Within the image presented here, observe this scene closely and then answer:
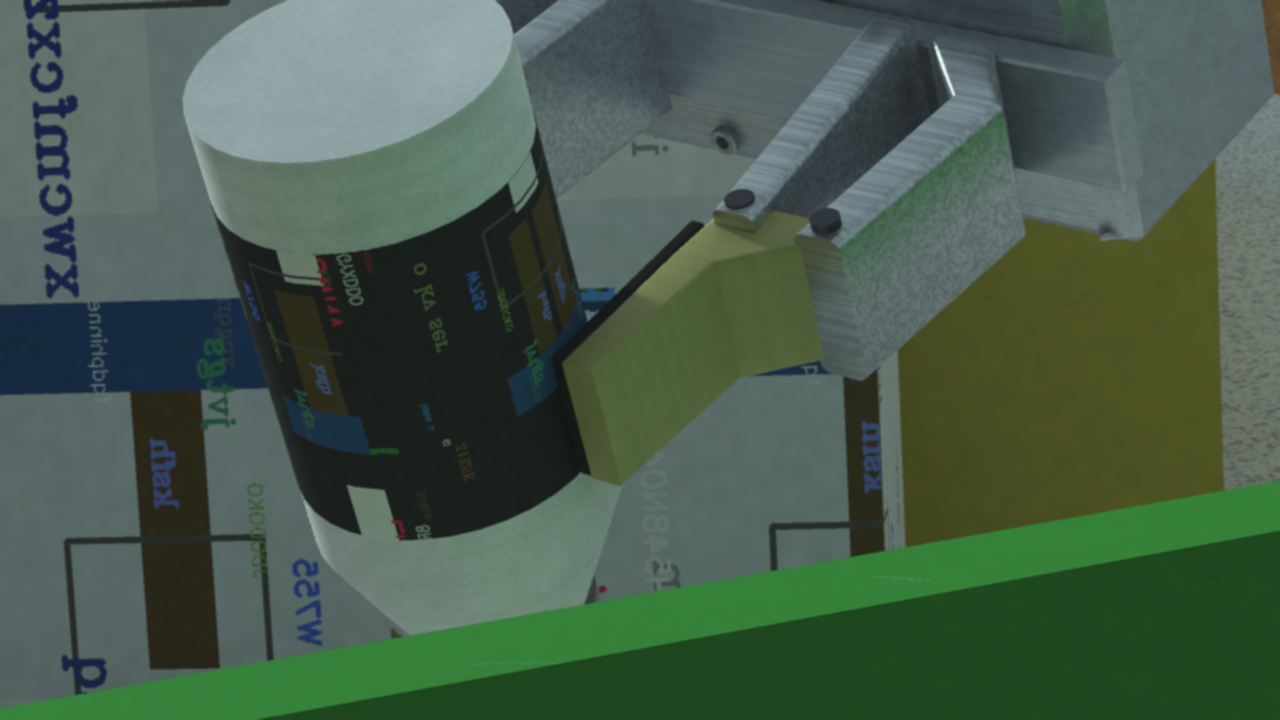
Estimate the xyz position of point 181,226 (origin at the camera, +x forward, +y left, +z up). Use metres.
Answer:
(0.884, 0.091, 0.027)

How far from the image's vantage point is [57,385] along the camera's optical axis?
2.931 ft

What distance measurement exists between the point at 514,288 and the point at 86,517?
30.2cm

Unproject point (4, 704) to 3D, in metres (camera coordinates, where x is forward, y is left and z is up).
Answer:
(0.907, 0.130, -0.070)

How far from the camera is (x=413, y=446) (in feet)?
2.035

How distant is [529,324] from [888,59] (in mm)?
81

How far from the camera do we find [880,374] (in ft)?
2.890

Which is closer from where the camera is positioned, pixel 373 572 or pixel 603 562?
pixel 373 572

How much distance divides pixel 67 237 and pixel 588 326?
282 mm

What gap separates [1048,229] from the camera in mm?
970

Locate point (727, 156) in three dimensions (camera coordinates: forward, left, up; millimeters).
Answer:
(868, -17, 40)

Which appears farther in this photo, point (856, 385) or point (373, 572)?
point (856, 385)

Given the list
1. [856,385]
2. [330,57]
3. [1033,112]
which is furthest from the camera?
[856,385]

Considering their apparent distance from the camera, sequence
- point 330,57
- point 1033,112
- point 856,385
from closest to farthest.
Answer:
point 330,57
point 1033,112
point 856,385

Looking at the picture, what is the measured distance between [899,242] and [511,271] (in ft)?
0.202

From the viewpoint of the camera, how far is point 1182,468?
0.977m

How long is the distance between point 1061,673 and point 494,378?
0.561 feet

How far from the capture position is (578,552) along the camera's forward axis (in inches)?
25.24

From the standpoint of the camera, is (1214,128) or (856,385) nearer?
(1214,128)

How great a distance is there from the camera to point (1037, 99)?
664 mm

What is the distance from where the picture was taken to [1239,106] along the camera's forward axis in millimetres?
700

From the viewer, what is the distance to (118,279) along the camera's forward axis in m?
0.888

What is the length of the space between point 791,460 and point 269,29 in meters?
0.274
